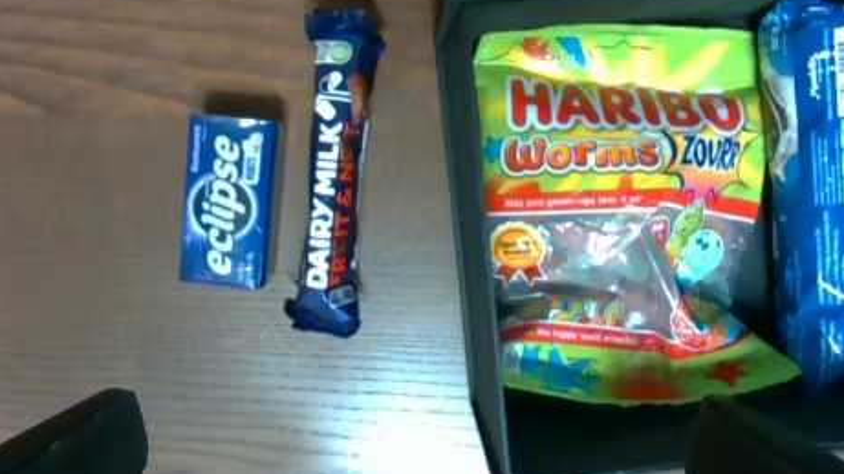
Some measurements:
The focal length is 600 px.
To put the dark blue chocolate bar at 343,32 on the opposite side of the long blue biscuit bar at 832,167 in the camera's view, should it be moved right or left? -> right
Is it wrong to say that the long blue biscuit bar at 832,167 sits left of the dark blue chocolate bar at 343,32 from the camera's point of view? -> yes
